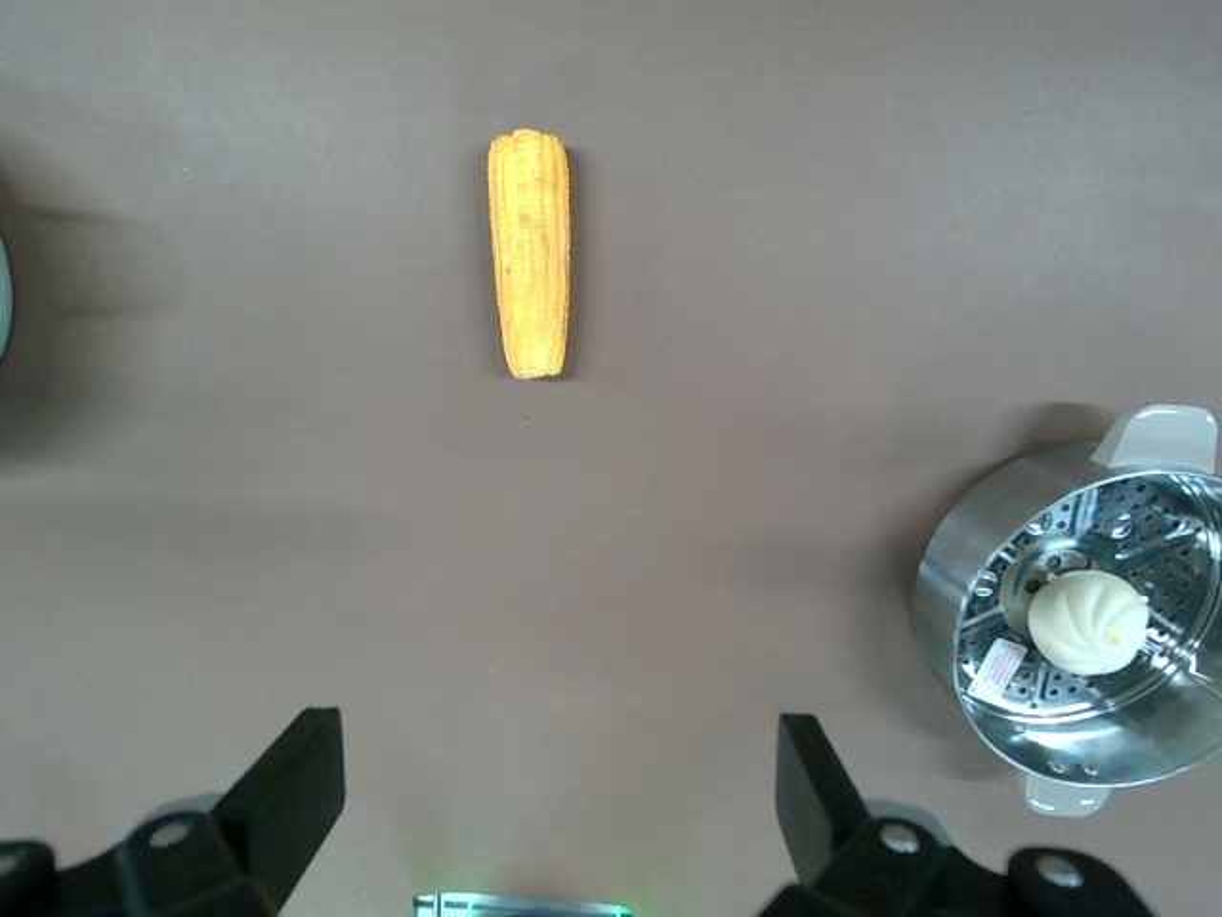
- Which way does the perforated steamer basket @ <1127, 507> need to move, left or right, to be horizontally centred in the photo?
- left
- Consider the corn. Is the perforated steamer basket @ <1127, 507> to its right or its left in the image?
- right
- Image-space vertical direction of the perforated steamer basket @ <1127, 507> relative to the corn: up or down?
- down
